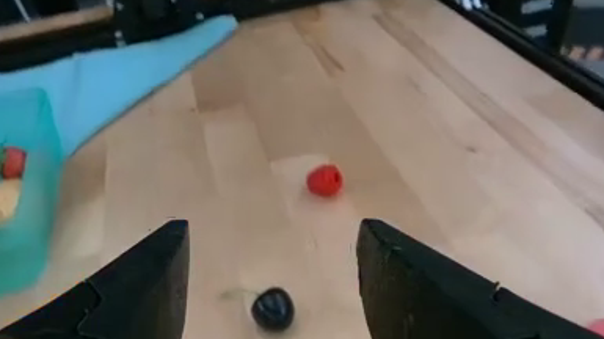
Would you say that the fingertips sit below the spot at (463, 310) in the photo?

no

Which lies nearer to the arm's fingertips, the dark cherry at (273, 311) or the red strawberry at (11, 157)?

the dark cherry

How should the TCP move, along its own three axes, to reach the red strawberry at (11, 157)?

19.8 cm to the left, then 9.5 cm down, then 30.7 cm forward

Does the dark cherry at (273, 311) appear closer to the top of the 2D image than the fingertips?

no

